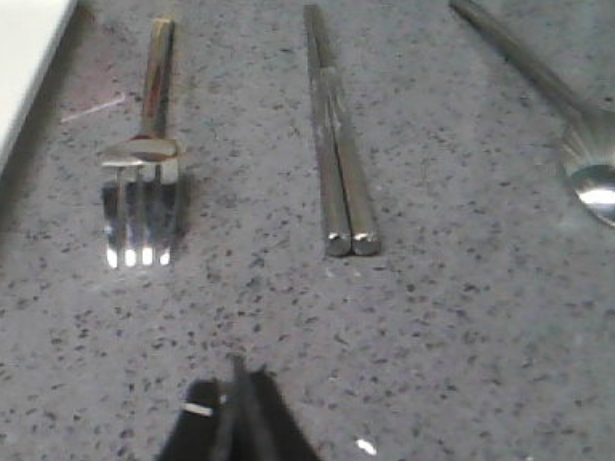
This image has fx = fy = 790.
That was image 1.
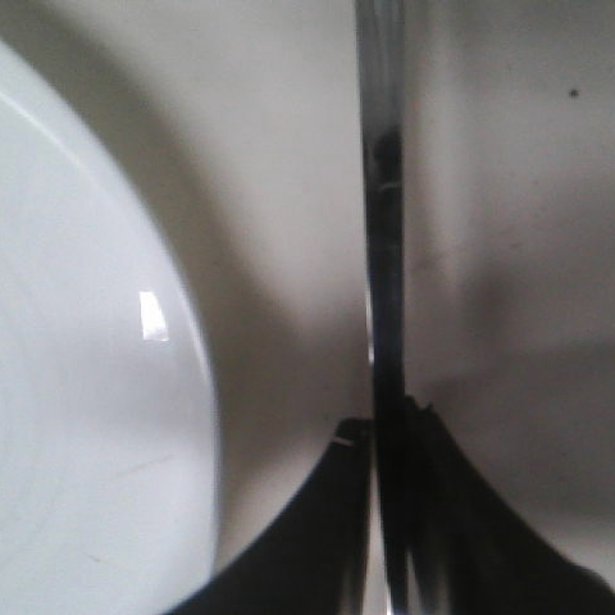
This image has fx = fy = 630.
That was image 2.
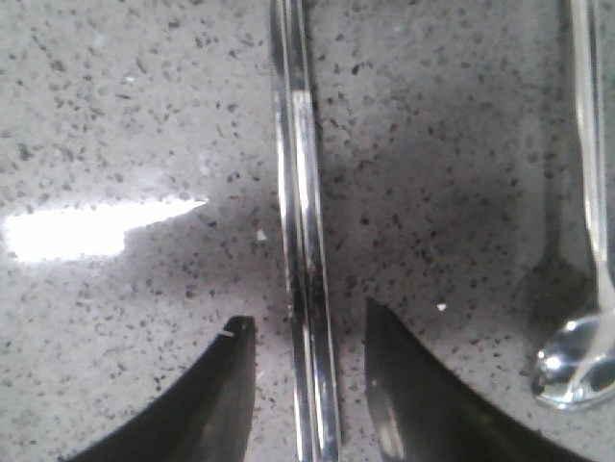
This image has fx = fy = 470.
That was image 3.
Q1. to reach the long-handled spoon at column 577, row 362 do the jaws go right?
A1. Yes

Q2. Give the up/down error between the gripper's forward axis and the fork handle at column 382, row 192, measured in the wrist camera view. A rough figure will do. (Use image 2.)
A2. Up 2 inches

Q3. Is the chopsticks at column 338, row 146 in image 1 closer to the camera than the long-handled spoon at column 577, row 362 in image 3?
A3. No

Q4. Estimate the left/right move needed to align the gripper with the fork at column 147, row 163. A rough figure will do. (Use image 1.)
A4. Left 1 inch

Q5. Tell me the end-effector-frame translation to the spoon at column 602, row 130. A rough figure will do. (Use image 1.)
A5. Right 5 inches; up 0 inches; forward 6 inches

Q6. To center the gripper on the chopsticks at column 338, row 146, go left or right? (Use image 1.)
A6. Right

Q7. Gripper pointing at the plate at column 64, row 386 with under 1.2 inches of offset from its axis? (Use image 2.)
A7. No

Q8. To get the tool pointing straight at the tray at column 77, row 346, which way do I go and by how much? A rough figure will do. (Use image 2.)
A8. Left 3 inches; up 1 inch

